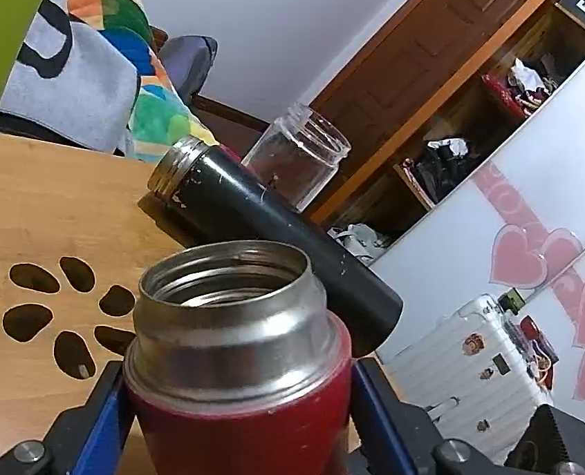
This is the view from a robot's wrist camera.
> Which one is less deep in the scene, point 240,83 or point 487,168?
point 487,168
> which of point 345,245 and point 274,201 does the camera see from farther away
point 345,245
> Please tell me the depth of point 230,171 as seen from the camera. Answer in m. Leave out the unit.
0.29
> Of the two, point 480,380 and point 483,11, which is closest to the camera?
point 480,380
